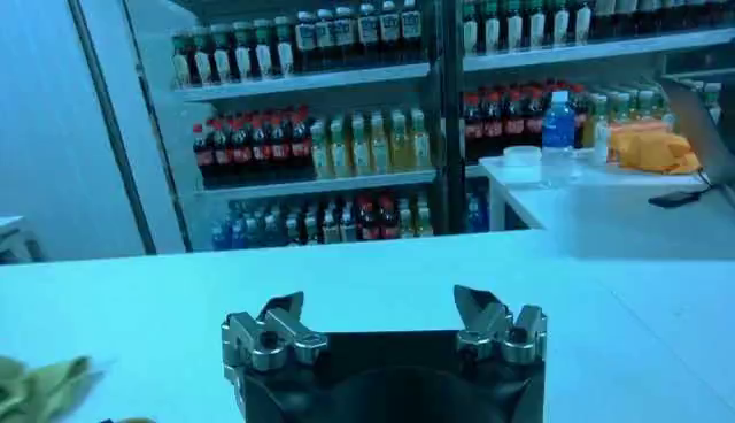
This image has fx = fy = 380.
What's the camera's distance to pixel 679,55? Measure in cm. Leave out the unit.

107.9

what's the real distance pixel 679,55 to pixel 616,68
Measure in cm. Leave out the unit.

16.8

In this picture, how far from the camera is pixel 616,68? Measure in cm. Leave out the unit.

110.5

